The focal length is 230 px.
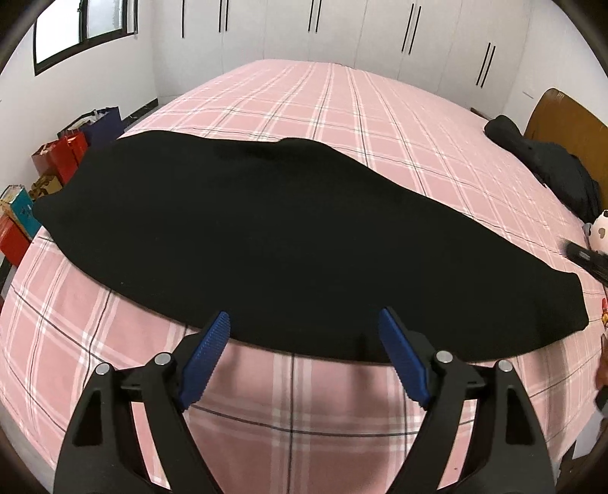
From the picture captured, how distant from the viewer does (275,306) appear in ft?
0.583

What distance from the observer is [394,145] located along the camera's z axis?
38.1 centimetres

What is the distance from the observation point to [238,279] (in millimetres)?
187

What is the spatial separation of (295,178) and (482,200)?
1.097 ft

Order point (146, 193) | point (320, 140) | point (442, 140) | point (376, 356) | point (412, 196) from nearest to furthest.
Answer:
1. point (376, 356)
2. point (146, 193)
3. point (412, 196)
4. point (320, 140)
5. point (442, 140)

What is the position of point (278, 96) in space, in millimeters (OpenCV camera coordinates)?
(-60, -375, 491)

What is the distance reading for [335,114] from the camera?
0.440 meters

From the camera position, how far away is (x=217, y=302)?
0.564 ft

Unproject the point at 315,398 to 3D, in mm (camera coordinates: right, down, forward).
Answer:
(9, 106, 140)

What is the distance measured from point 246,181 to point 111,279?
0.612 ft

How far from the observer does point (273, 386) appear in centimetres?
14.2

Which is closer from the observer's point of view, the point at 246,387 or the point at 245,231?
the point at 246,387

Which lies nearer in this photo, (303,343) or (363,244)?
(303,343)

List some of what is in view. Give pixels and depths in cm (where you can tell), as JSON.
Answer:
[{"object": "black pants", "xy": [274, 236], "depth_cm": 21.9}, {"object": "heart-print pillow", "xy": [600, 231]}, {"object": "pink plaid bed", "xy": [342, 102], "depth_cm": 51.0}, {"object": "wooden headboard", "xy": [562, 113]}]

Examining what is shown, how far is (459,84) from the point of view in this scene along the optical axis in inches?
55.28

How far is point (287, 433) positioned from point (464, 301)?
209 millimetres

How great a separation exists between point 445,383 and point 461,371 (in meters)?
0.012

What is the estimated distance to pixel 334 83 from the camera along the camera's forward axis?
0.657 metres
